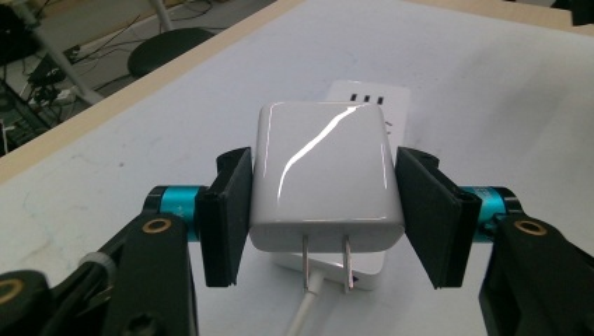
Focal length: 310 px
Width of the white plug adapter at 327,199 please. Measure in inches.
1.6 in
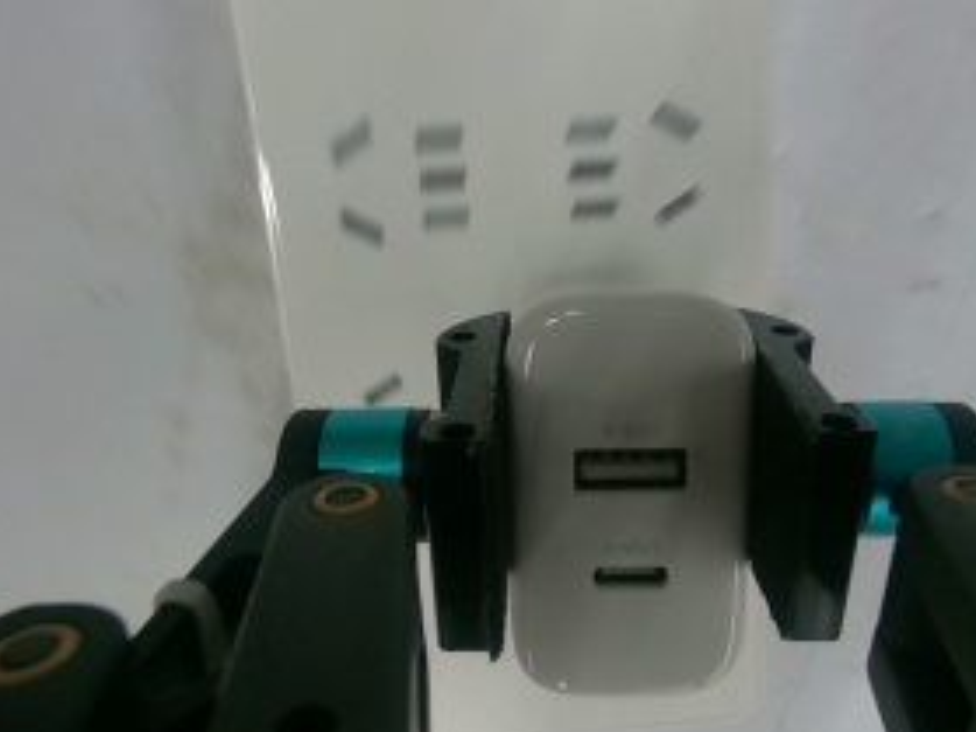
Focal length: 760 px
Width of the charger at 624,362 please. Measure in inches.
1.1 in
